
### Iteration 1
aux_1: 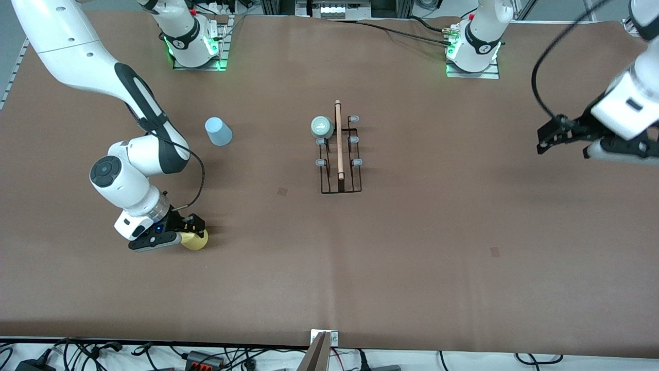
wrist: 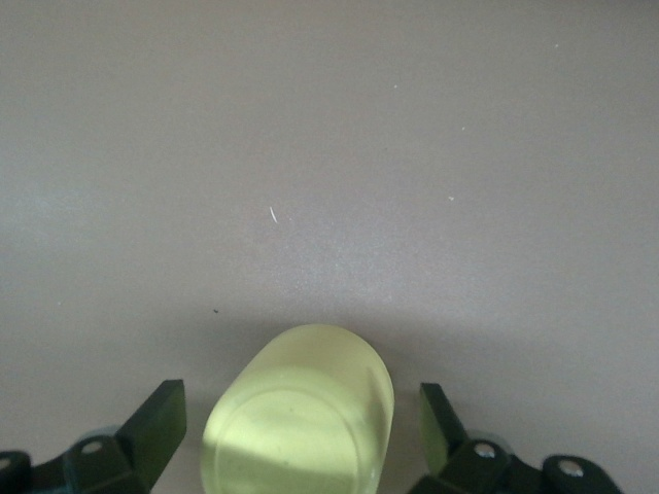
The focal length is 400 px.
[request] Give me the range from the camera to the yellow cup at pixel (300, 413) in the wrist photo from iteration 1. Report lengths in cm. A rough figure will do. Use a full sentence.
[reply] The yellow cup at pixel (300, 413) in the wrist photo from iteration 1 is at a depth of 12 cm.
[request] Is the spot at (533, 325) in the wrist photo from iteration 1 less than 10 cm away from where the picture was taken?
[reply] nope

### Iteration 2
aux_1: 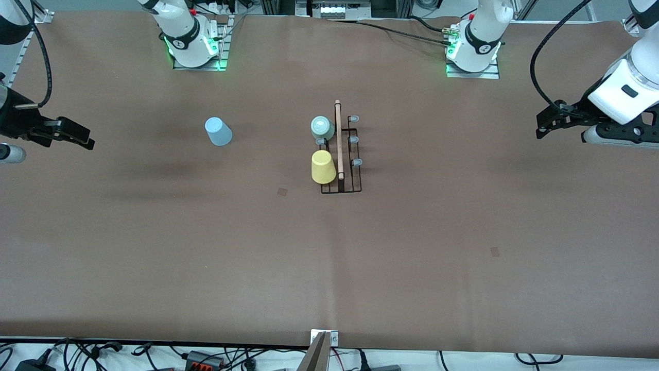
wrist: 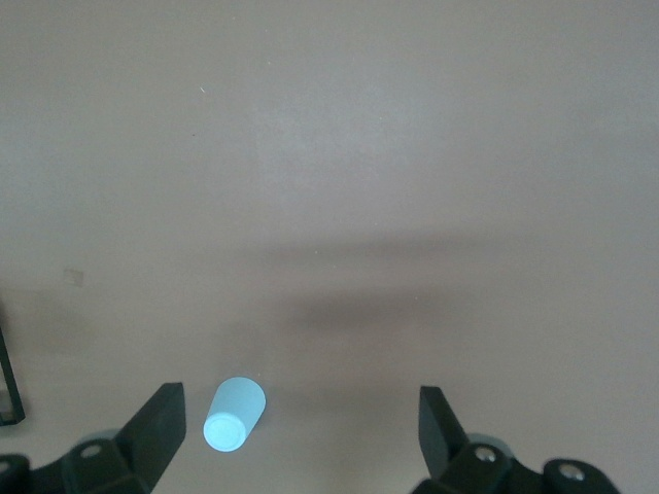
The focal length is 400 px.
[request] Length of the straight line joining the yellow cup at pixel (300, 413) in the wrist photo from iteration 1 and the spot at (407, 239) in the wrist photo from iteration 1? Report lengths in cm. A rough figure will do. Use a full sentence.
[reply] Between the yellow cup at pixel (300, 413) in the wrist photo from iteration 1 and the spot at (407, 239) in the wrist photo from iteration 1, the distance is 11 cm.
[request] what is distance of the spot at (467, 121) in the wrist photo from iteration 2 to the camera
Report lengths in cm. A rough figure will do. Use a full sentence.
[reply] The spot at (467, 121) in the wrist photo from iteration 2 is at a depth of 52 cm.
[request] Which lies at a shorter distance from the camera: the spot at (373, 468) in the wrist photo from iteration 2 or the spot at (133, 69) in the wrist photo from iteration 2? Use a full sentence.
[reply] Depth-wise, of the spot at (373, 468) in the wrist photo from iteration 2 and the spot at (133, 69) in the wrist photo from iteration 2, the nearer is the spot at (133, 69) in the wrist photo from iteration 2.
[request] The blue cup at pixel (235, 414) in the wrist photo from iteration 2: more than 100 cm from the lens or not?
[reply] nope
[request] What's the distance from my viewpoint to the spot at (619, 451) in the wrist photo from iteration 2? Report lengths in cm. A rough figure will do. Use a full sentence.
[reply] The spot at (619, 451) in the wrist photo from iteration 2 lies at roughly 59 cm from the camera.
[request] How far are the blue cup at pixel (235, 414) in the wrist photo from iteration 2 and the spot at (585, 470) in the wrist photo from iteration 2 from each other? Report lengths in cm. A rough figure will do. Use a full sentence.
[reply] The distance of the blue cup at pixel (235, 414) in the wrist photo from iteration 2 from the spot at (585, 470) in the wrist photo from iteration 2 is about 48 cm.
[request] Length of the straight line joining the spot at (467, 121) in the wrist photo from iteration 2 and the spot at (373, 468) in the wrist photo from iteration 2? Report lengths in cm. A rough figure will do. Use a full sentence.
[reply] Between the spot at (467, 121) in the wrist photo from iteration 2 and the spot at (373, 468) in the wrist photo from iteration 2, the distance is 53 cm.
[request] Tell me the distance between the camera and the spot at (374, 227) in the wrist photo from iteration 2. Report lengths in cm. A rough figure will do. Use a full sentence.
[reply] The spot at (374, 227) in the wrist photo from iteration 2 appears at a camera distance of 55 cm.
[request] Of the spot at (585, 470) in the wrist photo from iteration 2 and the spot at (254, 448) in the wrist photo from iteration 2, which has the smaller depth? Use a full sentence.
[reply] Of the spot at (585, 470) in the wrist photo from iteration 2 and the spot at (254, 448) in the wrist photo from iteration 2, nearest the camera position is the spot at (585, 470) in the wrist photo from iteration 2.
